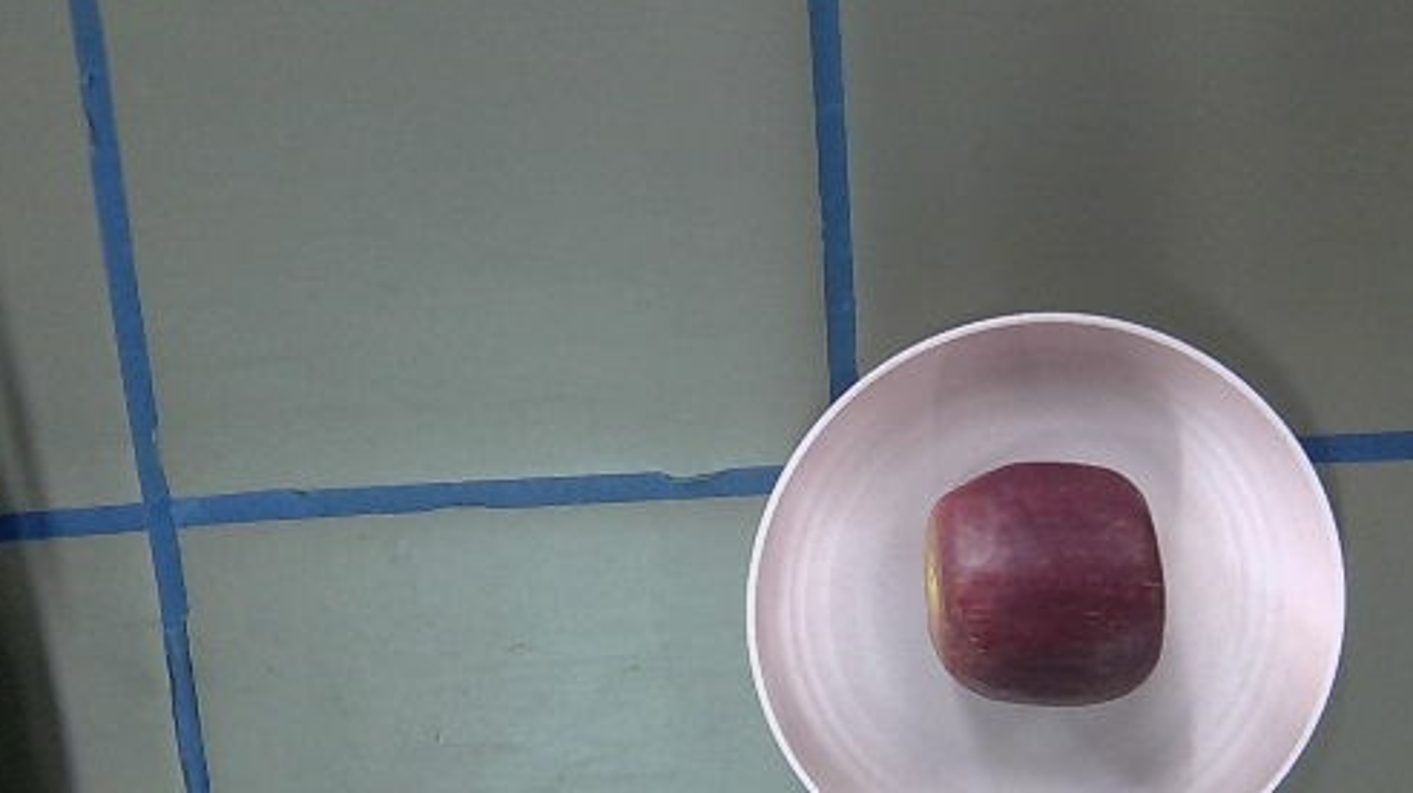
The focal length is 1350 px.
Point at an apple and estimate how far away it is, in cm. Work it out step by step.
Location: (1043, 561)
Endpoints: (1045, 464), (1045, 702)
Size in the image = 702 − 464 = 238 px
Real size ≈ 7.2 cm
Depth = focal length × real size / size in the image = 1350 × 7.2 / 238 = 40.8 cm
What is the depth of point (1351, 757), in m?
0.483
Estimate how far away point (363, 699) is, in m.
0.479
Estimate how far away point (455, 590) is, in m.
0.471
